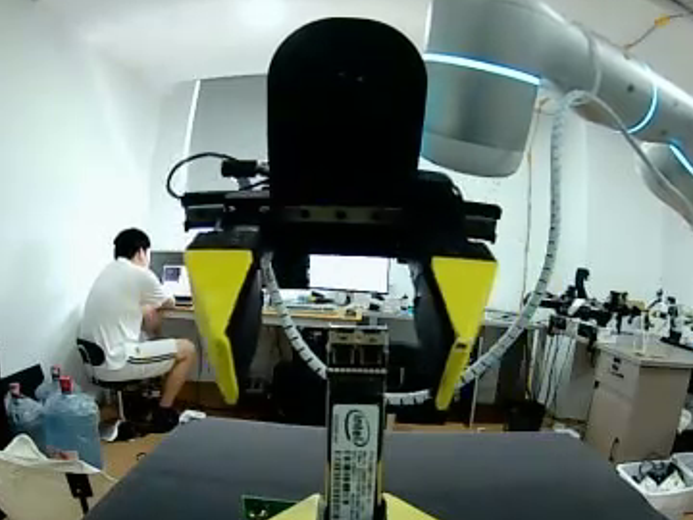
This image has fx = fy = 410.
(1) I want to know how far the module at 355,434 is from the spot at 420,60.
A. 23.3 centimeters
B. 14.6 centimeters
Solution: B
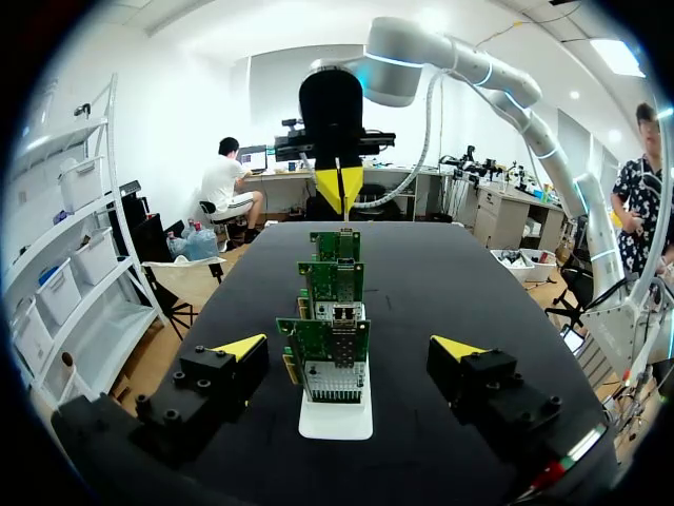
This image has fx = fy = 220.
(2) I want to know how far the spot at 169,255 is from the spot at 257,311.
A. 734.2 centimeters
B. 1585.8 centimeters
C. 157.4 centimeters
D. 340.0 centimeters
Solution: C
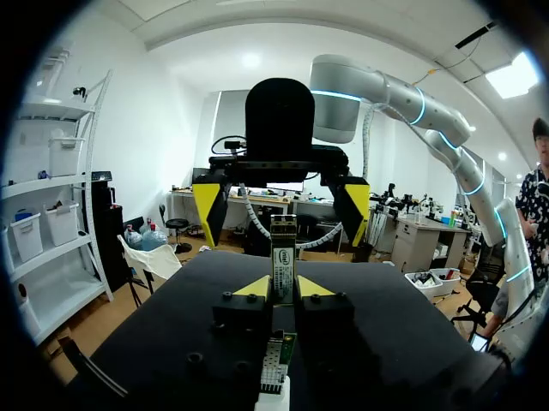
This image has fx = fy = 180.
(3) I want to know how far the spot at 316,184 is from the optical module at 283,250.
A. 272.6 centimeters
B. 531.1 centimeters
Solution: A
